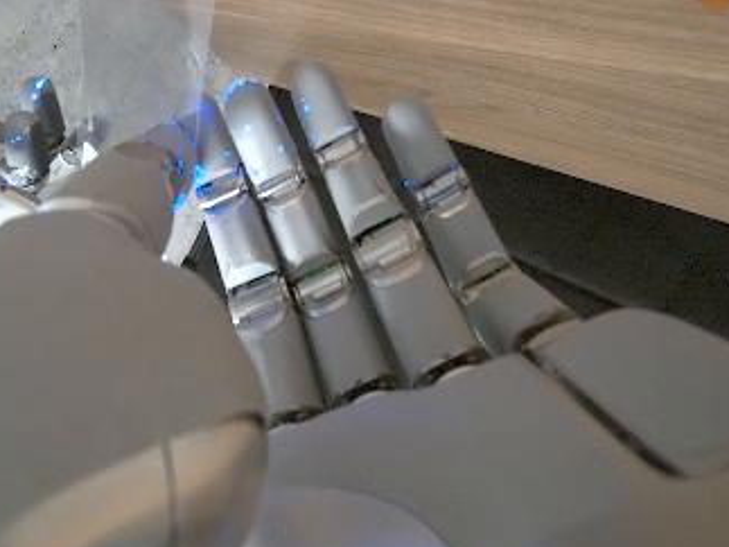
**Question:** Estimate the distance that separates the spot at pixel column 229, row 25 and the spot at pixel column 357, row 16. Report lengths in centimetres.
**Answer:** Somewhere around 30.5 cm.

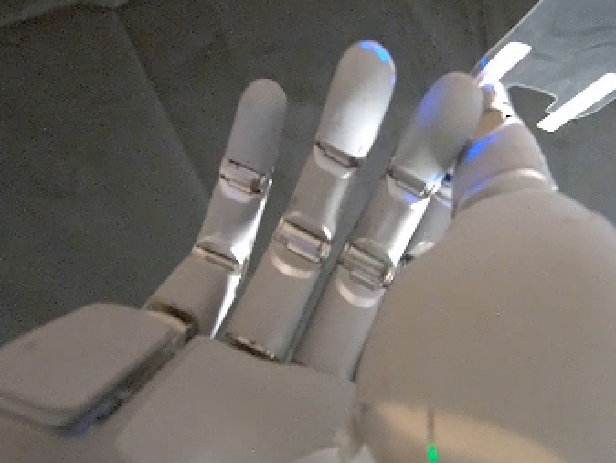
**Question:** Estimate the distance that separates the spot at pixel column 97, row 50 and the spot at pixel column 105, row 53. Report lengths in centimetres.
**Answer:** Somewhere around 0.7 cm.

